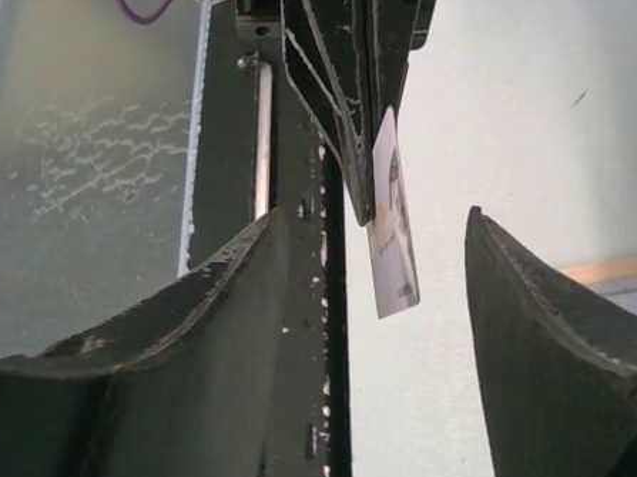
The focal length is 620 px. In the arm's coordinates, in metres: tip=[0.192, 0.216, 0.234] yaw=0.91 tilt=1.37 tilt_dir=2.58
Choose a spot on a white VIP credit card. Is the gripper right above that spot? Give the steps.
White VIP credit card: pixel (391, 245)
Going straight down, the gripper lands at: (545, 353)
Gap right in the picture ~ -0.020 m
Gap up in the picture ~ 0.014 m
Picture right, in the arm's axes = (cos(yaw), sin(yaw)) = (cos(0.91), sin(0.91)) = (0.614, 0.790)
Picture up, in the arm's axes = (-sin(yaw), cos(yaw)) = (-0.790, 0.614)
Move = gap right * picture right + gap up * picture up = -0.020 * (0.614, 0.790) + 0.014 * (-0.790, 0.614) = (-0.023, -0.007) m
New position = tip + move = (0.192, 0.216) + (-0.023, -0.007) = (0.169, 0.209) m
Length of the move = sqrt((-0.023)**2 + (-0.007)**2) = 0.024 m
Lined up (within 0.02 m)? 0.024 >= 0.02, so no
